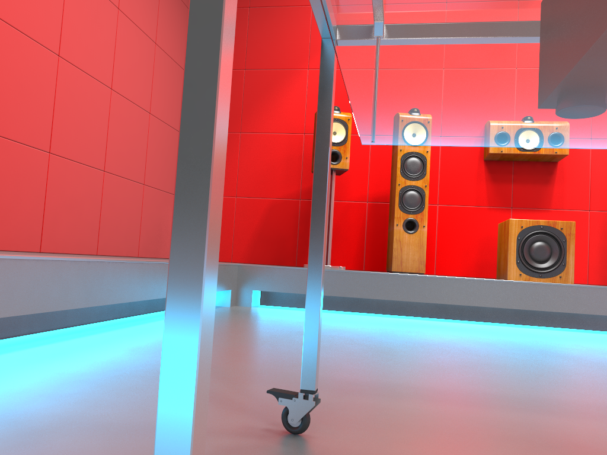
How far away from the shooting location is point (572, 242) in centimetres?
300

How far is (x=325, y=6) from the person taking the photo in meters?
0.41

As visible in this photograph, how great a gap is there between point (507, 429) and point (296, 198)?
3066 millimetres

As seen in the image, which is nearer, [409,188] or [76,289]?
[76,289]

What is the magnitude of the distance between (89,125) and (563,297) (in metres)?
2.77

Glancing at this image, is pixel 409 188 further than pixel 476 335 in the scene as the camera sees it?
Yes

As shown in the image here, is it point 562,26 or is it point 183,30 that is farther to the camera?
point 183,30

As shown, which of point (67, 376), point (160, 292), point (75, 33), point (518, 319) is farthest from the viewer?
point (518, 319)

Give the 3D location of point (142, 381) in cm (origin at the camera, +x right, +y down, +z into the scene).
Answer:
(-35, 33, 114)

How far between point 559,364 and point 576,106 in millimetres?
1341

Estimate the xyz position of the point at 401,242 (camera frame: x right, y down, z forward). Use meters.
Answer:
(0.60, 0.09, 3.22)

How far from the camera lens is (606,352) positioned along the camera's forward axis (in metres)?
2.06

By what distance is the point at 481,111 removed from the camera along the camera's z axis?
2.12 ft

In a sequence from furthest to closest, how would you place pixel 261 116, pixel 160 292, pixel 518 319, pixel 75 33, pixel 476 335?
pixel 261 116 > pixel 518 319 > pixel 75 33 > pixel 476 335 > pixel 160 292

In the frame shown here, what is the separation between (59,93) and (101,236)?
2.82ft

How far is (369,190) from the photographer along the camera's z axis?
384 centimetres

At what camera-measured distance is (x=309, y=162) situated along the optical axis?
12.9ft

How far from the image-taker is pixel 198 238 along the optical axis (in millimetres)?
330

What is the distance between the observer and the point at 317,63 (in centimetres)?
398

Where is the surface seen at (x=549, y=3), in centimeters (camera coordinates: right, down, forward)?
(18, -16, 38)

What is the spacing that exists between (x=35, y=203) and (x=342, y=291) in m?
1.67

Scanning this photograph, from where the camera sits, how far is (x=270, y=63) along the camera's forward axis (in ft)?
13.3

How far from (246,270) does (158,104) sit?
148 centimetres
